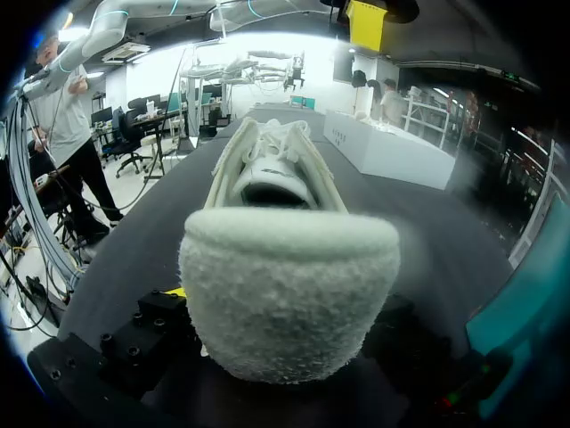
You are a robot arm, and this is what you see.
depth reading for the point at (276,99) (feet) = 11.6
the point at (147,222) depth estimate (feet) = 0.6
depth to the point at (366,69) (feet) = 10.6
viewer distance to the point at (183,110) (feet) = 5.7
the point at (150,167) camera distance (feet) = 7.4
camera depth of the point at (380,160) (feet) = 1.1
